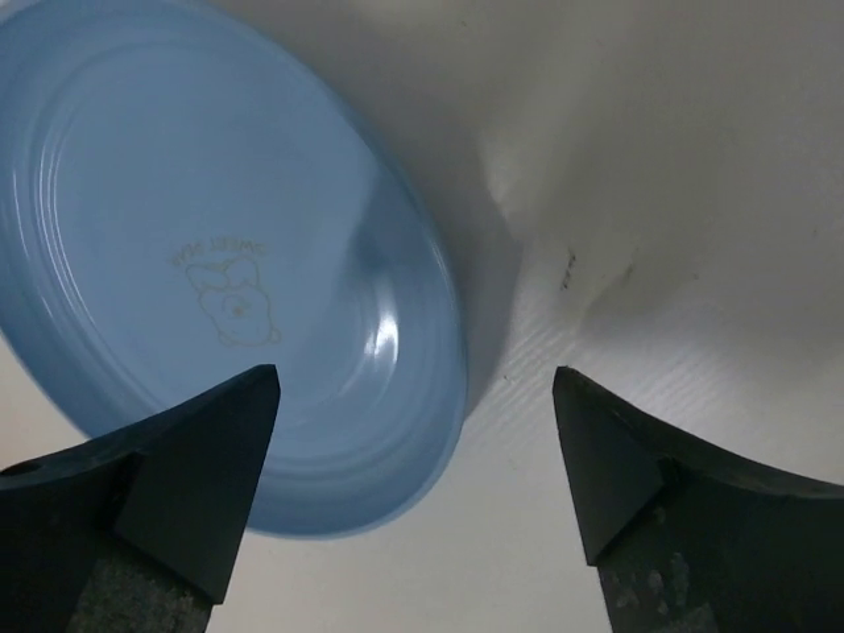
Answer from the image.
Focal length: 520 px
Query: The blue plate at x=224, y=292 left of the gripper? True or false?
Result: true
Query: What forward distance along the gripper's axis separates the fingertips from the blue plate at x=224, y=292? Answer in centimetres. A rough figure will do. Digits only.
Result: 5
